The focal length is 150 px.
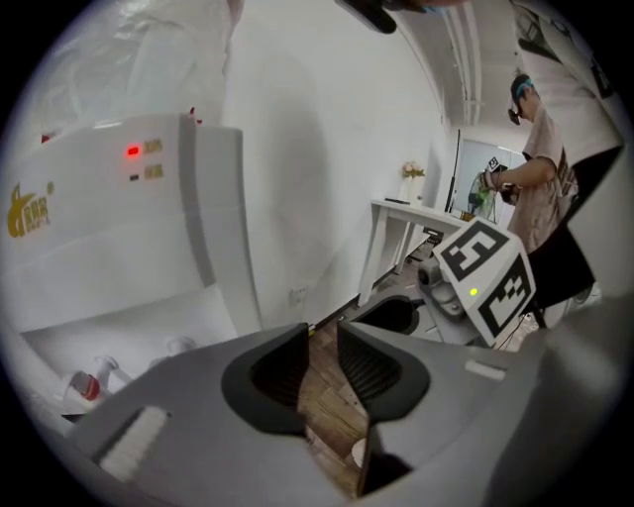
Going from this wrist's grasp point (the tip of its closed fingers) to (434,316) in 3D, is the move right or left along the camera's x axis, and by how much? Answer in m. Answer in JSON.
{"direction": "right", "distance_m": 0.088}

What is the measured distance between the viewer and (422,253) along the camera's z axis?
2.110 meters

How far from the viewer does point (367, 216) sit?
0.743 metres

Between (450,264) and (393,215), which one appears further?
(393,215)

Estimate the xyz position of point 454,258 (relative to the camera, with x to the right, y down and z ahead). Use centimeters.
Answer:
(11.7, 0.6, 10.2)

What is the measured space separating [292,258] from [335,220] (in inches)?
9.20

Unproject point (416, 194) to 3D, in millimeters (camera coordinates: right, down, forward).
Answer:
(811, -477, 1056)

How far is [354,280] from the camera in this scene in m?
0.908

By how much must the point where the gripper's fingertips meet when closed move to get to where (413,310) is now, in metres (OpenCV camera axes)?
(0.089, 0.006, 0.021)

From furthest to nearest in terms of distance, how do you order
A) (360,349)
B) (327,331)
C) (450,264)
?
1. (327,331)
2. (450,264)
3. (360,349)

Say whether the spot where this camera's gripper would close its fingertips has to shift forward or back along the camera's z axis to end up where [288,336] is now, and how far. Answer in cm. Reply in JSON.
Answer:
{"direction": "back", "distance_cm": 3.1}

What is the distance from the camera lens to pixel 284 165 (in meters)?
0.369

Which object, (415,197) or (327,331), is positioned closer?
(327,331)

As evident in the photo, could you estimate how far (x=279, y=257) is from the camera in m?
0.473

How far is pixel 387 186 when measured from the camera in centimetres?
78.9

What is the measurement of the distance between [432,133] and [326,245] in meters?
1.883

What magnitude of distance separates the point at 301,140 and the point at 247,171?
18.7cm

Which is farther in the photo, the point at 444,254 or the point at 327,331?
the point at 327,331

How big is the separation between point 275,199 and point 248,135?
17.9 centimetres

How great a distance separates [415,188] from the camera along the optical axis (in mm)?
990

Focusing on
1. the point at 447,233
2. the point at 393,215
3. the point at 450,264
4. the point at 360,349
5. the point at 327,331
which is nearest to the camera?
the point at 360,349

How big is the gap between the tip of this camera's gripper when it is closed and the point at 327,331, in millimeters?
821

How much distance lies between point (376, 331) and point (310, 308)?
66.2 centimetres

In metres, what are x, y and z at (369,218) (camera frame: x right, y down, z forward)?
(0.271, -0.182, 0.764)

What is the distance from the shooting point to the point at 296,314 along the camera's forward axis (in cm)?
64.0

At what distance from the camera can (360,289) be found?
1.035m

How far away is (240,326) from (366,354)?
0.527 meters
